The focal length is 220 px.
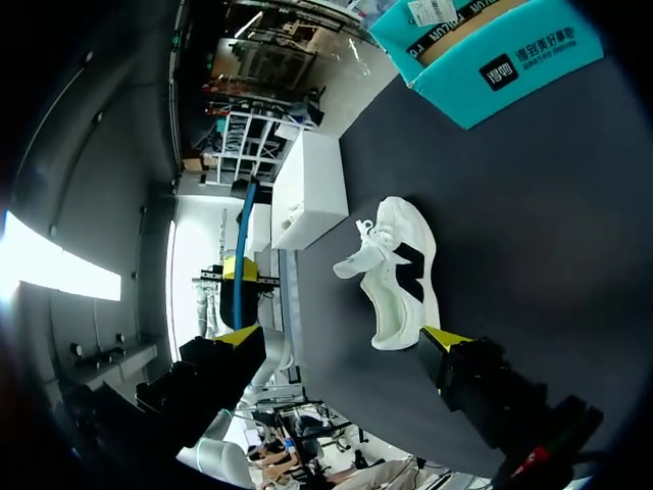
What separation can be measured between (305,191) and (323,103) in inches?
124.07

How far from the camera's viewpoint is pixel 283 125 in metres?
2.984

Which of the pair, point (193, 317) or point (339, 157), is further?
point (193, 317)

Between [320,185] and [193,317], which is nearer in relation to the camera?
[320,185]

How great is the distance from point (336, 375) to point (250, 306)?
1.627ft

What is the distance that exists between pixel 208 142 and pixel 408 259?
4038 millimetres

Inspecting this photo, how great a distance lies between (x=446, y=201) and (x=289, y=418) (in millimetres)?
3097

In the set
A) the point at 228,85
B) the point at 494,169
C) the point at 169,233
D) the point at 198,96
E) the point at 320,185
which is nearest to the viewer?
the point at 494,169

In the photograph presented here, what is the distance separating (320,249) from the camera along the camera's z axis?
781mm

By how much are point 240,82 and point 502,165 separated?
376.5cm

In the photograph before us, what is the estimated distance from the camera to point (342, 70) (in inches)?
92.67

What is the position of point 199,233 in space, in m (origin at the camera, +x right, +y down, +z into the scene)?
(-3.210, -0.409, 4.051)

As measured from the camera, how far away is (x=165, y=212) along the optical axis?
365.6 cm

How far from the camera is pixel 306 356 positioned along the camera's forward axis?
893 mm

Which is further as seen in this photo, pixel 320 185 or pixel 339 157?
pixel 339 157

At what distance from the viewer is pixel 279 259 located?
1349mm

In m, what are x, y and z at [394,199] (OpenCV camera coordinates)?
(0.102, -0.101, 0.401)

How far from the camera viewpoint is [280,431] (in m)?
1.591

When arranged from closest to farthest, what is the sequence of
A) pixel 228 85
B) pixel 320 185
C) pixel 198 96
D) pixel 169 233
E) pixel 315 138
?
pixel 320 185
pixel 315 138
pixel 198 96
pixel 228 85
pixel 169 233

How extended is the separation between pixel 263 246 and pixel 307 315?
1.004 m

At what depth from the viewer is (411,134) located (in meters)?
0.408

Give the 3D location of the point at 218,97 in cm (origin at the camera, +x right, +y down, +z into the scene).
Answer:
(-181.4, -226.7, 215.3)

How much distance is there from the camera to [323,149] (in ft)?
2.106
